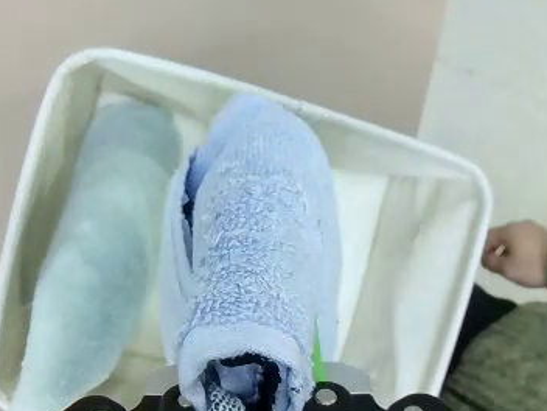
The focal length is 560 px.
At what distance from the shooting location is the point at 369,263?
0.462 meters

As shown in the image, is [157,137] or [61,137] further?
[157,137]

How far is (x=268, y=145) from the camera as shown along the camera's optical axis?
0.174 meters

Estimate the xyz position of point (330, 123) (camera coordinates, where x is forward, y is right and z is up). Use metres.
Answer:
(0.322, 0.033, 0.047)

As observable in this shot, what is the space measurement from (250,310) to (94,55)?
224mm

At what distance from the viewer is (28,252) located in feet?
1.027

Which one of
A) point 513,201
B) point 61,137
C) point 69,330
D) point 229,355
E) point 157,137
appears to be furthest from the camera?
point 513,201

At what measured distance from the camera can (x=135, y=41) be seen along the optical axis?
1.381 ft

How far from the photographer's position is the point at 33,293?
32.1 centimetres

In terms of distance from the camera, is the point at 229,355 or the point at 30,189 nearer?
the point at 229,355

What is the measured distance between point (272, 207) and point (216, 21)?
33.0 cm

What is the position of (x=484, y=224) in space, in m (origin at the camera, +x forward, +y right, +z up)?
(0.351, 0.137, -0.013)

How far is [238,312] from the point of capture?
0.103 metres

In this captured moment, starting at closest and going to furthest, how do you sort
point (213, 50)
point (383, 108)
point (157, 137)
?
point (157, 137) < point (213, 50) < point (383, 108)

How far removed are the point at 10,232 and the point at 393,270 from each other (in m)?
0.275

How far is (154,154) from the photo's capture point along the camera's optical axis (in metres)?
0.377

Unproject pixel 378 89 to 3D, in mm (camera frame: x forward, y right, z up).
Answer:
(471, 90, 98)

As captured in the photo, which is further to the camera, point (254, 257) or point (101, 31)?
point (101, 31)

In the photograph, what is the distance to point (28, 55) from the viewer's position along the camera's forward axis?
402 millimetres

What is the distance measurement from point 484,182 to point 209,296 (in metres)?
0.285

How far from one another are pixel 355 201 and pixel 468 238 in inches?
4.78

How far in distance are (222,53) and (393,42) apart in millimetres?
151

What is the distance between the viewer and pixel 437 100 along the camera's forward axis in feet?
4.729
